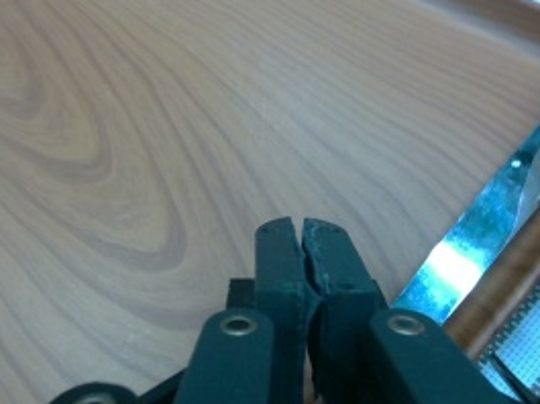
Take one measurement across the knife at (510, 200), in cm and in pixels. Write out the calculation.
Actual span ≈ 1.4 cm
Opposite edges: (490, 184), (529, 216)
Span in the image = √((529 - 490)² + (216 - 184)²) = 50 px
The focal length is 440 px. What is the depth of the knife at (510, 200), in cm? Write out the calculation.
Depth = focal length · actual span / span in the image = 440 · 1.4 / 50 = 12.3 cm
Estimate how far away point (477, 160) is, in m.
0.139
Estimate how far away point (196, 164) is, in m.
0.153
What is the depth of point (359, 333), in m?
0.072
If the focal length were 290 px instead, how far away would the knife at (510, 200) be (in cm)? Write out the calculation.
Depth = focal length · actual span / span in the image = 290 · 1.4 / 50 = 8.1 cm
